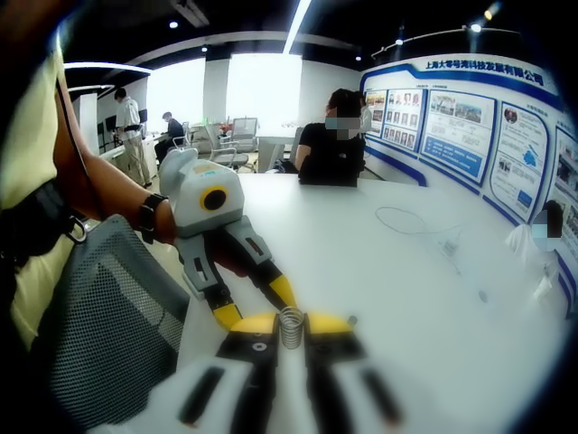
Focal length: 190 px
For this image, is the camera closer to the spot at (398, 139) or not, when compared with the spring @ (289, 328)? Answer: Nope.
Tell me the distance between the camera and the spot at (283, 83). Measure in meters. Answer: 3.54 m.
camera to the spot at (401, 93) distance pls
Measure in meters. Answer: 2.32 m.
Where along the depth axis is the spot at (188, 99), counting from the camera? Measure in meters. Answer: 3.32 m.
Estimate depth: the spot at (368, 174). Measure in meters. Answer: 3.72 m.
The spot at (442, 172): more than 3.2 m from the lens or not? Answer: Nope.
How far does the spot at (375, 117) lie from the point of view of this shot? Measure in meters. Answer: 3.31 m.
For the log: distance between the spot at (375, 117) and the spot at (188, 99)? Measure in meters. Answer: 4.29 m.
